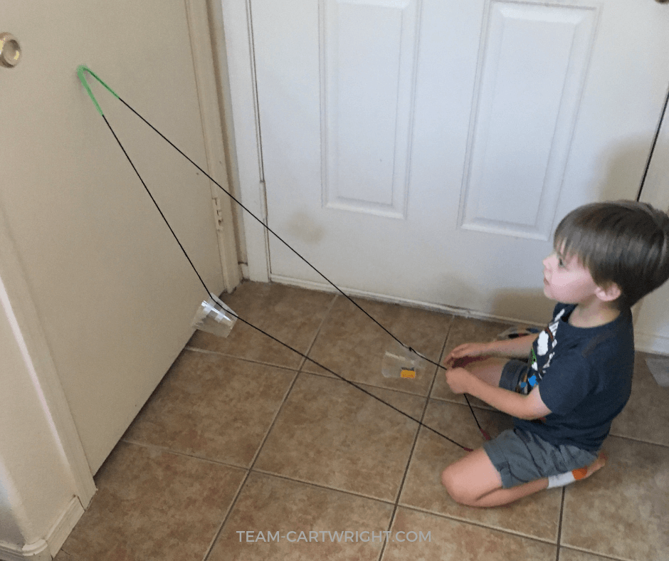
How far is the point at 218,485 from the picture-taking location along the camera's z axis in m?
1.32

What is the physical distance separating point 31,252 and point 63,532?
1.80 ft

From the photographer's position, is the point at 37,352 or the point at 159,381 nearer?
the point at 37,352

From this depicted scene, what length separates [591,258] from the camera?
1.04 m

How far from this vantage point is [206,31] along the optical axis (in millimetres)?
1458

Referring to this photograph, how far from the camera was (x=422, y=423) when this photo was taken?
4.75 feet

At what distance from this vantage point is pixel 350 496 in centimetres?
130

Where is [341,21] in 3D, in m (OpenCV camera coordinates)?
(0.02, -0.57, 1.41)

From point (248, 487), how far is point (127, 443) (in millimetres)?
294

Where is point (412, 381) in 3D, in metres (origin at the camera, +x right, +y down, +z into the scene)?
(0.19, 0.24, 1.55)

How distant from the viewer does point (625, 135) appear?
53.3 inches

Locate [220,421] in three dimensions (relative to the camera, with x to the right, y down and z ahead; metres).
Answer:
(-0.26, 0.32, 1.46)

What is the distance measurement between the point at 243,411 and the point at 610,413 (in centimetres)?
78

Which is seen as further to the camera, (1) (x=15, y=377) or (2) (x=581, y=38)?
(2) (x=581, y=38)

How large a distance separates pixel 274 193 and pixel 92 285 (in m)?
0.61

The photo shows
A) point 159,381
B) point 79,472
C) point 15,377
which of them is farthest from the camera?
point 159,381

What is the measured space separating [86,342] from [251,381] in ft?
1.47

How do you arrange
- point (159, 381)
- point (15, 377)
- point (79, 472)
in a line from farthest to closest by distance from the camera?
point (159, 381) → point (79, 472) → point (15, 377)

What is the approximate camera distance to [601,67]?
4.26 ft

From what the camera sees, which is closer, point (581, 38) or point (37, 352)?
point (37, 352)

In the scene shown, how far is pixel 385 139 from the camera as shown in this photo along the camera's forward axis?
153 centimetres

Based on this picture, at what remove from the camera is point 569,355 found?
1.15m

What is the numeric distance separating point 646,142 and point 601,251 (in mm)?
456
